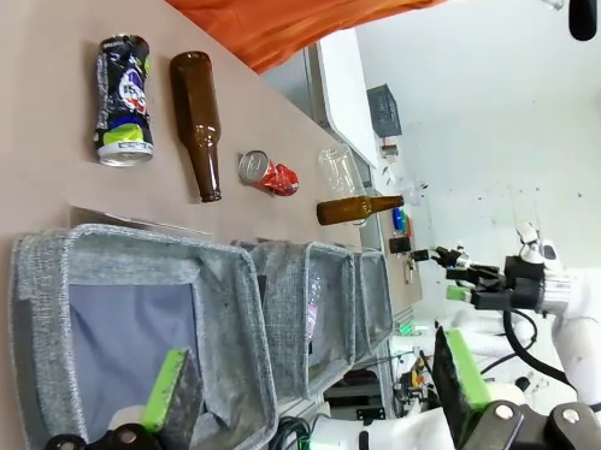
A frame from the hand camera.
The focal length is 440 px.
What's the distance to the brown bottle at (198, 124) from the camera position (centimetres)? 51.3 cm
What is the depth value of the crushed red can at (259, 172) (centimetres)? 66.2 cm
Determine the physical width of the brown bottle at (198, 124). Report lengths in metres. 0.054 m
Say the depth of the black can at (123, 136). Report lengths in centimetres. 38.6 cm
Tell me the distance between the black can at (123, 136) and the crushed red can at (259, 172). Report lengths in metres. 0.296 m
